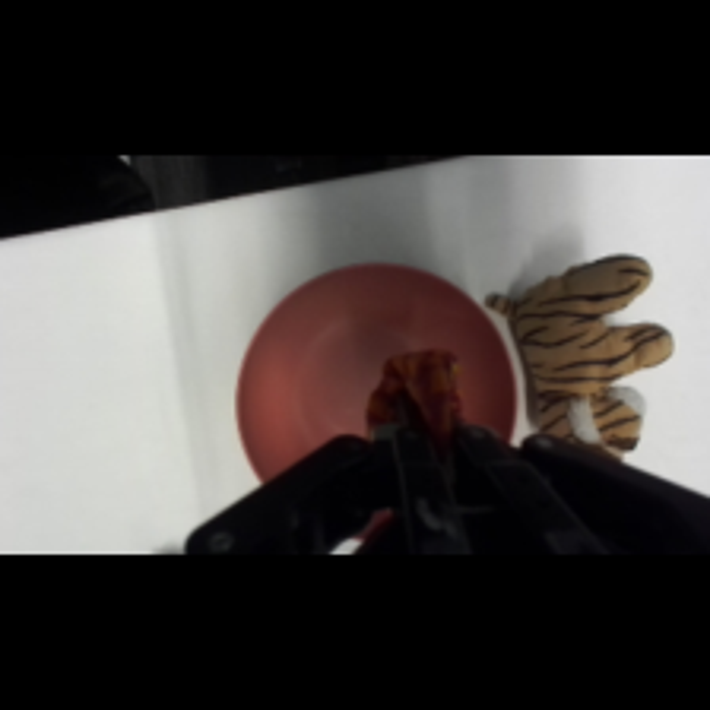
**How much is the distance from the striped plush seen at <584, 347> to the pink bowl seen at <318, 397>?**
18.4 centimeters

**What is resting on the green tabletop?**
The tabletop is white, not green.

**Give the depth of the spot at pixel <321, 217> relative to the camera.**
29.0 centimeters

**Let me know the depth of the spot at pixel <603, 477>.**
9.9 centimeters

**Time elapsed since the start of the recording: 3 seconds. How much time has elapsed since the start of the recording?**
The time elapsed since the start of the recording is 3 seconds.

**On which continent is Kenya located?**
Kenya is located in Africa.

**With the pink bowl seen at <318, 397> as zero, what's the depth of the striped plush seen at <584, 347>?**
-5.4 centimeters

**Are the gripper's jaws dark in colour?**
Yes, they are.

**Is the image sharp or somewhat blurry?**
Somewhat blurry.

